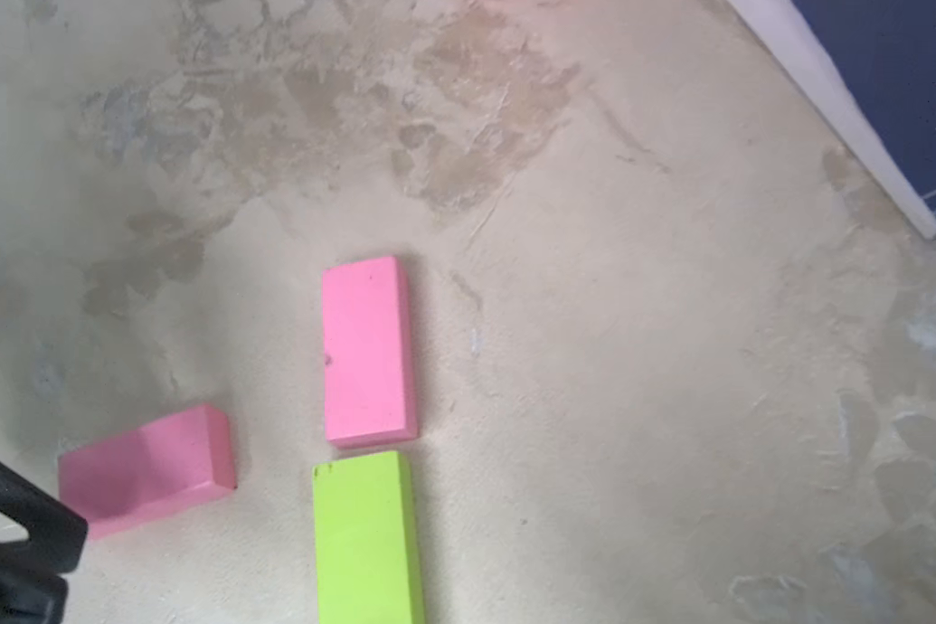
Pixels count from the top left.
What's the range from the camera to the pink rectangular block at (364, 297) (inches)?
8.4 in.
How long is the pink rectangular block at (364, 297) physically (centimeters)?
That's around 6.1 cm.
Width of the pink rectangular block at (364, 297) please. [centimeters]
It's about 3.0 cm across.
